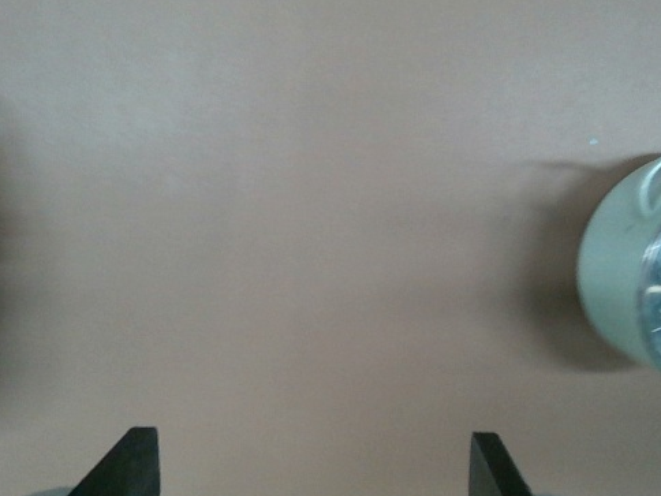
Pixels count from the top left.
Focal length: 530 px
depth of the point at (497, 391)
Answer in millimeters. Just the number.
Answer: 639
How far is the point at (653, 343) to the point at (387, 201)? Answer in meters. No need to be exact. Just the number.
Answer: 0.30
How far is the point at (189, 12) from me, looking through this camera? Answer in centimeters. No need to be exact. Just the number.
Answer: 56
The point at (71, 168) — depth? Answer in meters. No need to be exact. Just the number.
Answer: 0.58
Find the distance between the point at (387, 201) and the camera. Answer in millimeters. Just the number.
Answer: 597
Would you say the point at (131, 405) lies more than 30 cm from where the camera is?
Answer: Yes.
